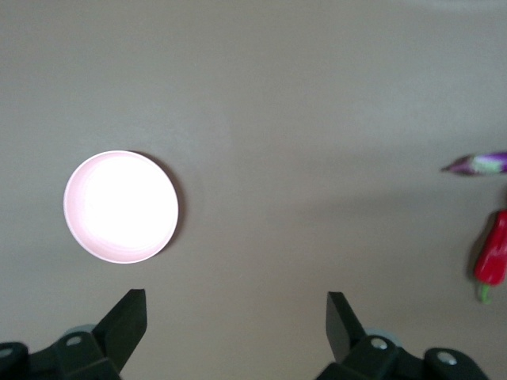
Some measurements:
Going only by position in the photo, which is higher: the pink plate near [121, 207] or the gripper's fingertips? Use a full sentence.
In the photo, the pink plate near [121, 207] appears higher than the gripper's fingertips.
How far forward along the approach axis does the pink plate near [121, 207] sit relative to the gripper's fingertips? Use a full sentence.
The fingertips would come level with the pink plate after a forward move of 14.9 in.
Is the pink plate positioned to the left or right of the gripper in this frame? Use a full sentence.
The lateral correction needed for the pink plate is to the left.
